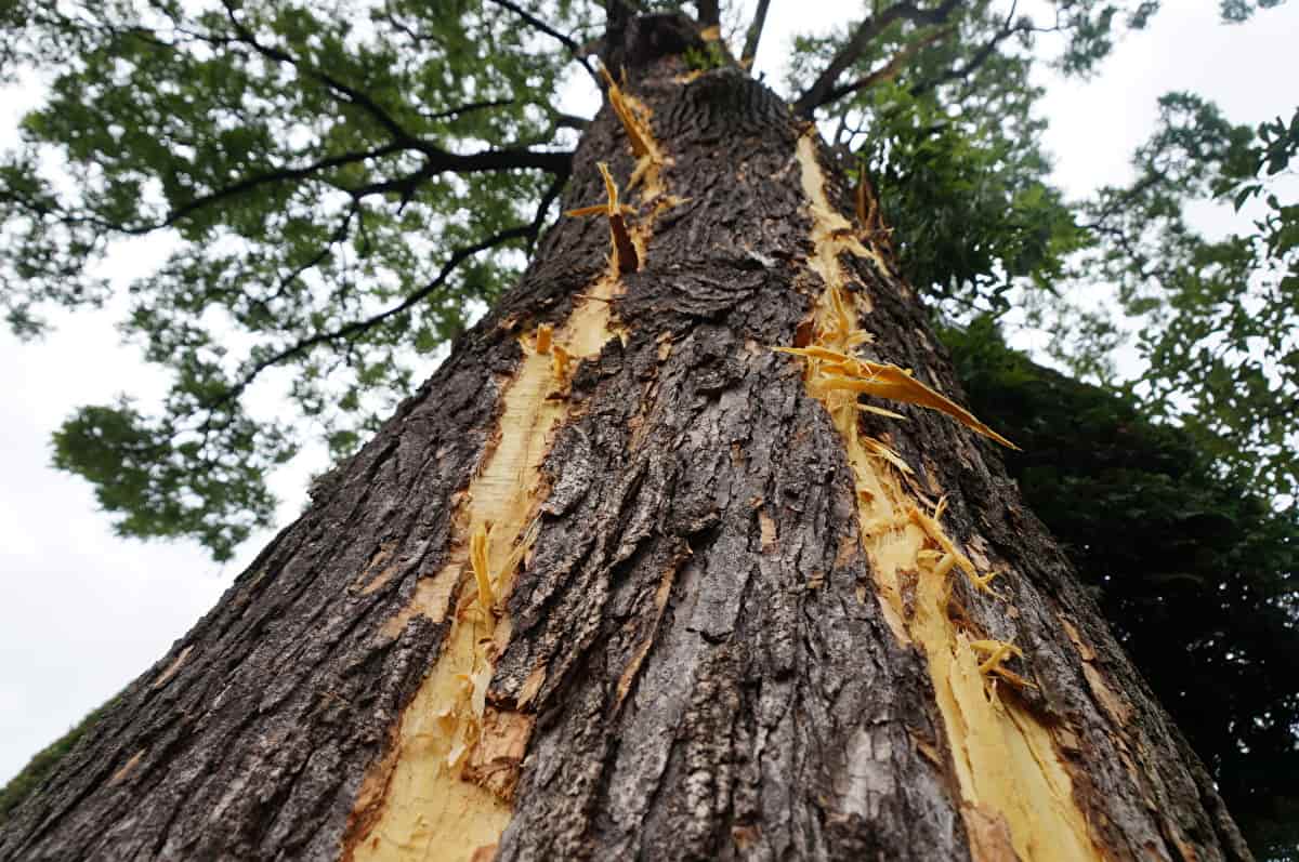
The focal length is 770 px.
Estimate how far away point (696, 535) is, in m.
0.888
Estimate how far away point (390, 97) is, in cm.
278.9
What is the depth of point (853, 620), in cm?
81.4
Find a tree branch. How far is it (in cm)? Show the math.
Pixel: (378, 317)
Endpoints: (204, 408), (541, 219)
Size in the image = sqrt((541 - 204)^2 + (408 - 219)^2) = 386 px
True size ≈ 155.3 cm
Distance from the camera = focal length * true size / size in the image = 770 * 155.3 / 386 = 309.8 cm
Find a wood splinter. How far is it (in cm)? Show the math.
Pixel: (616, 225)
Endpoints: (596, 163), (630, 272)
Size in the image = sqrt((630 - 596)^2 + (272 - 163)^2) = 114 px
True size ≈ 18.4 cm
Distance from the camera = focal length * true size / size in the image = 770 * 18.4 / 114 = 124.3 cm
